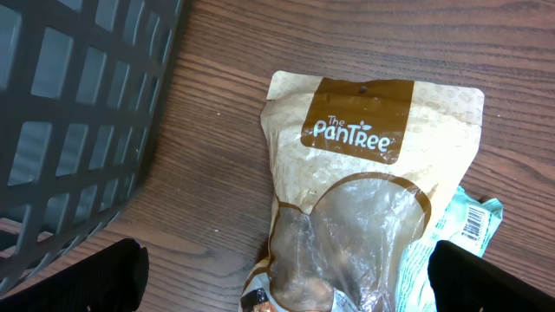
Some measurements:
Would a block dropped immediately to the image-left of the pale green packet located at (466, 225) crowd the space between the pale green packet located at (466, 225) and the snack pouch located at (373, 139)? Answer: Yes
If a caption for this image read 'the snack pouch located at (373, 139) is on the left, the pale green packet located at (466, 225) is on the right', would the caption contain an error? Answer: No
